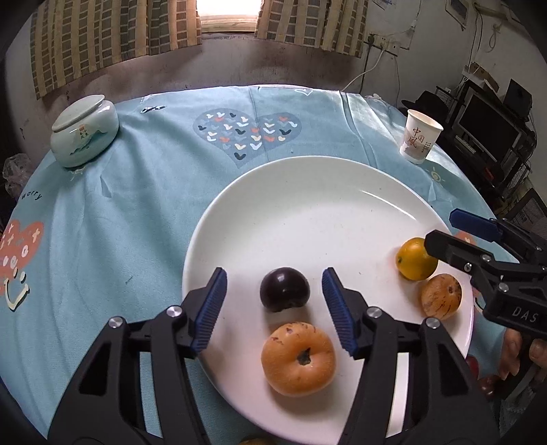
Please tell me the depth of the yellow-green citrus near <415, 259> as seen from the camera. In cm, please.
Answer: 14.5 centimeters or so.
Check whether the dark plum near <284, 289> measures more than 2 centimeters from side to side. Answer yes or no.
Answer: Yes.
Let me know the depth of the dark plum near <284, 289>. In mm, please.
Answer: Maybe 124 millimeters.
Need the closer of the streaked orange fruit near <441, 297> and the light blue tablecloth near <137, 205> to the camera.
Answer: It's the streaked orange fruit.
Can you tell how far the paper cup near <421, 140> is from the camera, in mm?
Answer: The depth is 272 millimeters.
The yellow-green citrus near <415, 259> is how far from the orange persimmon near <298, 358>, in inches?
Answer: 4.9 inches or so.
